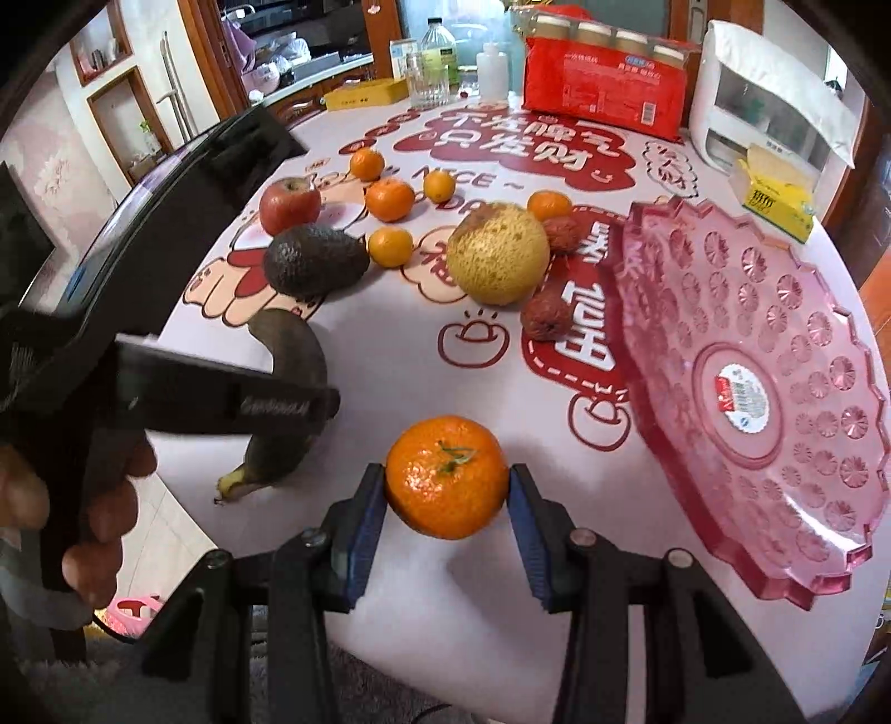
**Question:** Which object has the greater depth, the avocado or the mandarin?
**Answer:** the avocado

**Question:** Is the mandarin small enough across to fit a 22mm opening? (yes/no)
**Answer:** no

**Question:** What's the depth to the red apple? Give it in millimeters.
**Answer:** 255mm

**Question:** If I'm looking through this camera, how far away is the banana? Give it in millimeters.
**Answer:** 188mm

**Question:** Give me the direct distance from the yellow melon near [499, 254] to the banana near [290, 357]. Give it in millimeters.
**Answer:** 136mm

